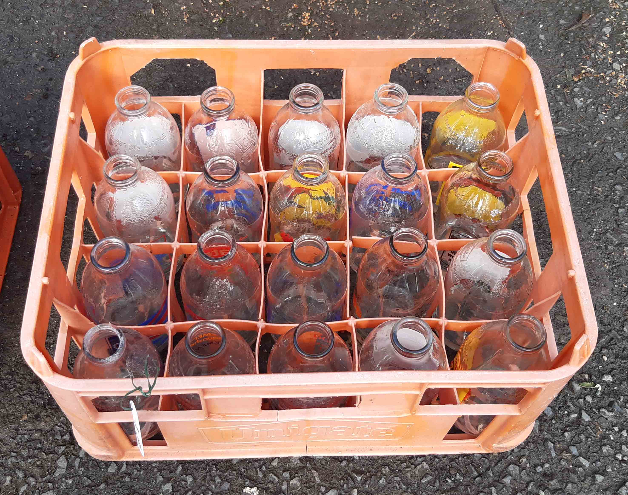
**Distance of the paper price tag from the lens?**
65 cm

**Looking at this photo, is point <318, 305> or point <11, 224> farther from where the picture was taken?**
point <11, 224>

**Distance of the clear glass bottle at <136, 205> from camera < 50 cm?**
no

